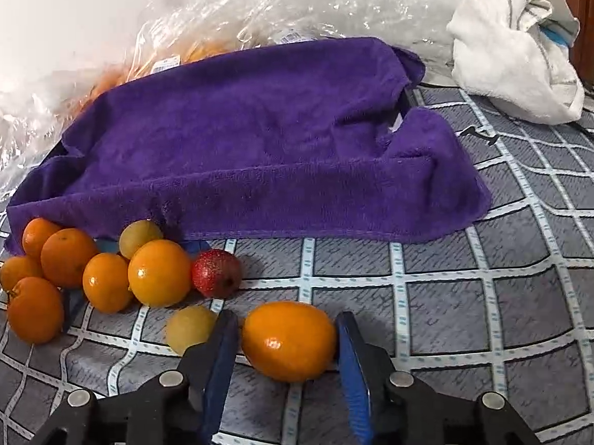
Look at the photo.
[request] In a horizontally flipped print of this photo, which half, right or left, should you tell a friend to check for the part of the grey checked cloth at pixel column 457, row 301?
[reply] left
[request] Asked which side of the small yellow fruit at pixel column 188, row 327 the orange at pixel column 288, row 352 is on, which answer would be the truth, left or right?
[reply] right
[request] Counting the small yellow fruit at pixel column 188, row 327 and the orange at pixel column 288, row 352, how many lie further right in the image than the orange at pixel column 288, row 352: one or none?
[reply] none
[request] Scanning the photo from its right edge to its left, does the centre come after or before the grey checked cloth at pixel column 457, row 301?
[reply] after
